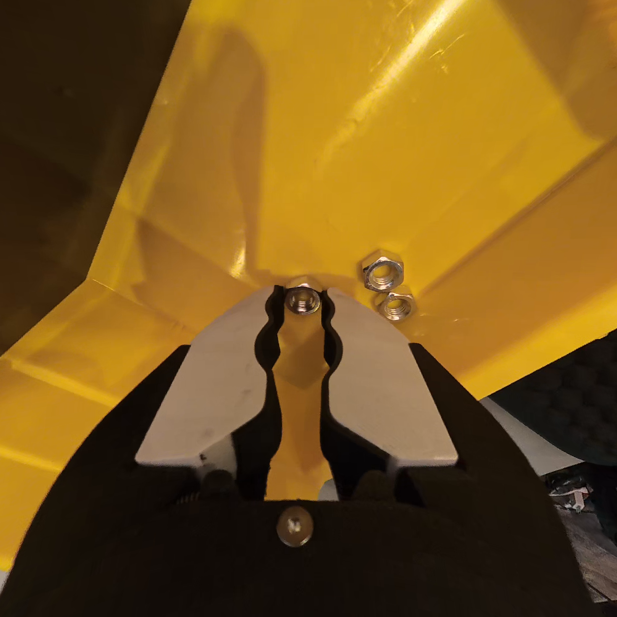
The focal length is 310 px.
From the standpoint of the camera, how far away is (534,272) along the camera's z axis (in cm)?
10.8

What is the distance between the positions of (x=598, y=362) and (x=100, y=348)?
225 millimetres

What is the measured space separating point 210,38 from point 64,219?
70mm

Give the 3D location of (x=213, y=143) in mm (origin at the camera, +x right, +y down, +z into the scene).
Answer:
(-35, -59, 110)

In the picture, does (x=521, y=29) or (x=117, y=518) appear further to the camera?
(x=521, y=29)

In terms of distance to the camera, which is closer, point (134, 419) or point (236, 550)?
point (236, 550)

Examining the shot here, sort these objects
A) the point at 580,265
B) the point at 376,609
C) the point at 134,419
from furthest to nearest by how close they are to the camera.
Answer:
1. the point at 580,265
2. the point at 134,419
3. the point at 376,609

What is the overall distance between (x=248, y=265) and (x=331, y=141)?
0.06m

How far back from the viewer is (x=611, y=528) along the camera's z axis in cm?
56.6

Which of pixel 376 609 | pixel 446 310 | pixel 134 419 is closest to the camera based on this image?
pixel 376 609

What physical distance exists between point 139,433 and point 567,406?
0.658 ft

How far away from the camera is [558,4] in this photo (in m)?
0.09

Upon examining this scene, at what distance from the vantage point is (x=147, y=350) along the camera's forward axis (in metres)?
0.14

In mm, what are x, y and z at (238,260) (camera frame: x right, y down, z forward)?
(-33, -21, 138)

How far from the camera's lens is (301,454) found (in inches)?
6.35

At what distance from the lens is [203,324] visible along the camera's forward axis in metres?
0.16

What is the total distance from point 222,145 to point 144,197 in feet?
0.13

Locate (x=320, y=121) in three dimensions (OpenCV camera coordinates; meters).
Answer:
(0.003, -0.064, 0.106)

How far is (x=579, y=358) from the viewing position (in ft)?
0.48

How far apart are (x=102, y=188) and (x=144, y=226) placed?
2.4 centimetres

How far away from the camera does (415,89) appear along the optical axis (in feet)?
0.33

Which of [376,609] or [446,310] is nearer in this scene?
[376,609]

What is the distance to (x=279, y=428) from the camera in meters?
0.08
